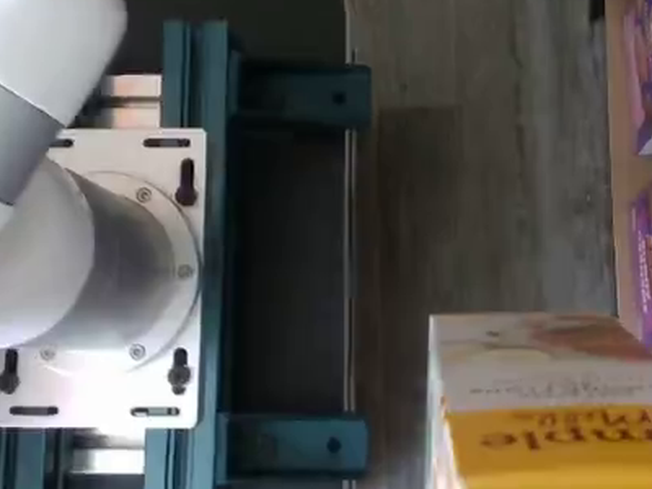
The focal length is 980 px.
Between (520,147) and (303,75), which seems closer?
(303,75)

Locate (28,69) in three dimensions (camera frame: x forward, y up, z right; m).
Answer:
(0.328, 0.058, -0.098)

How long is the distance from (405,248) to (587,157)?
0.211 meters

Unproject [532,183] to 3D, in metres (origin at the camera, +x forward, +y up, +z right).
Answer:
(1.005, 0.063, 0.213)

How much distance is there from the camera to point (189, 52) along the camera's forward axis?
0.654 m

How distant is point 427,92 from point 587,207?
206 millimetres

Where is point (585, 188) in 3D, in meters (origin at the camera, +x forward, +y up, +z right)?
(0.997, 0.058, 0.267)

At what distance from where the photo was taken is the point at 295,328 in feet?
2.243

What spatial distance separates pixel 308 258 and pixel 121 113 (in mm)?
169

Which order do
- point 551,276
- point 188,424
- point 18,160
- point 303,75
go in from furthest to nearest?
point 551,276 > point 303,75 > point 188,424 > point 18,160

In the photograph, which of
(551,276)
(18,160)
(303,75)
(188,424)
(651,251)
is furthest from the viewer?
(551,276)

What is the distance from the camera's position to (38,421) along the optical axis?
629mm

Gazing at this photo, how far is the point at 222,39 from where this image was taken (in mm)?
647

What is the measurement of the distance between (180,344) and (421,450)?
0.432 m

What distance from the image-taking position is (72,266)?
0.451 metres

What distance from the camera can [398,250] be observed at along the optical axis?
1012mm

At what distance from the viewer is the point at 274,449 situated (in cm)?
64.5

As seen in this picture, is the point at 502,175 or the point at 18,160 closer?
the point at 18,160

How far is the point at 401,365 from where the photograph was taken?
0.995 metres

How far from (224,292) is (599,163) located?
518mm

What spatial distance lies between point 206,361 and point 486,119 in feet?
1.676

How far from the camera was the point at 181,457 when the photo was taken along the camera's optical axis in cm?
62.4

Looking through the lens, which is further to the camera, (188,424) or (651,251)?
(651,251)
